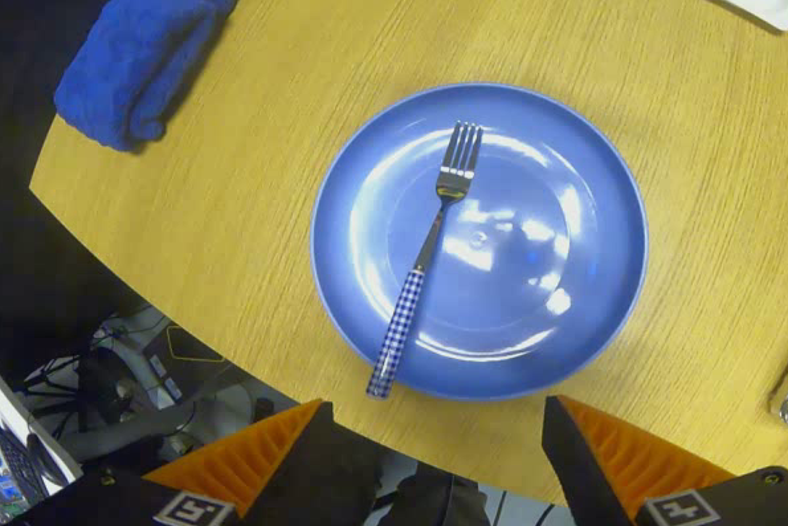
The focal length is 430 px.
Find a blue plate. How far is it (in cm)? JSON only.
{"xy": [534, 278], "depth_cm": 26.1}
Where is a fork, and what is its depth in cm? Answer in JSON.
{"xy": [469, 137], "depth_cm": 27.2}
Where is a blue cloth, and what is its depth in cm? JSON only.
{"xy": [156, 27], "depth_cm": 26.4}
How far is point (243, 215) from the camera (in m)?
0.306
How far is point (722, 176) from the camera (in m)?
0.254
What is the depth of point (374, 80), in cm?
30.0
